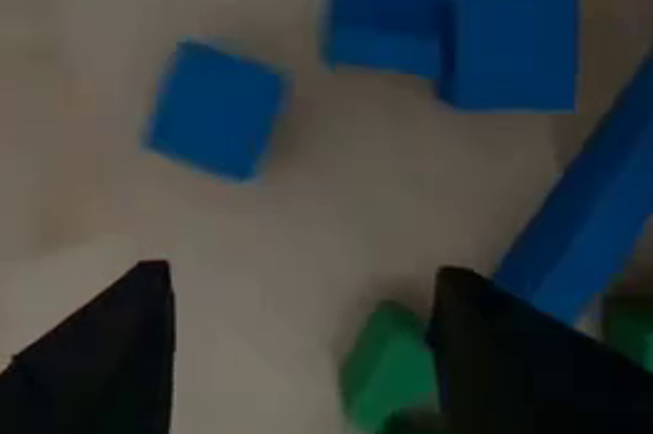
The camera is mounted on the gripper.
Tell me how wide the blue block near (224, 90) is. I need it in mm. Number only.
29
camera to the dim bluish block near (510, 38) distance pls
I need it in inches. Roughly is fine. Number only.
8
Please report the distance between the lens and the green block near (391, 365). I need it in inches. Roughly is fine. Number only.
8
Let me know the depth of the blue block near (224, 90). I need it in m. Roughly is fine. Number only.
0.20
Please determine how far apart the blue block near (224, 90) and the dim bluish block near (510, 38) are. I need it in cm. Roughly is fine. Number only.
7
